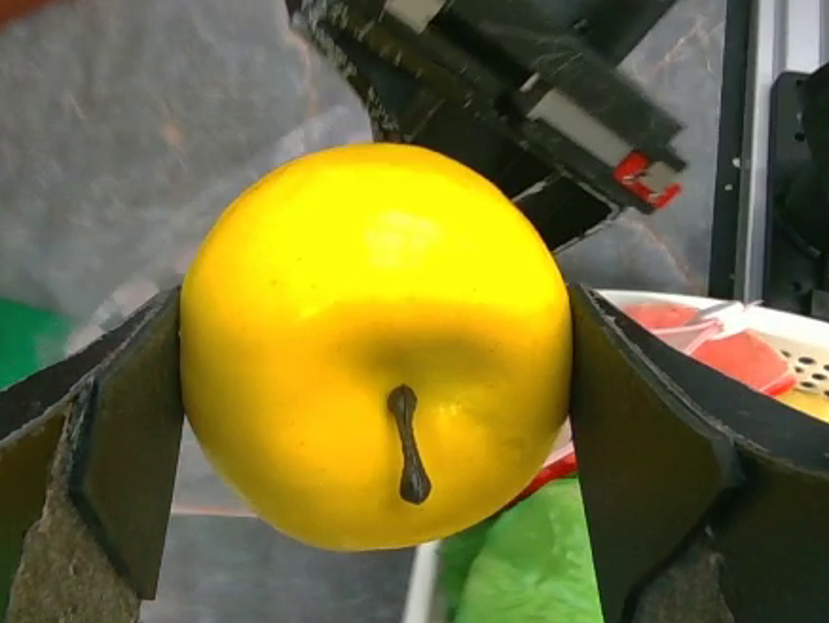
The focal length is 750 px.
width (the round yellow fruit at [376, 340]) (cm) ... 6.8
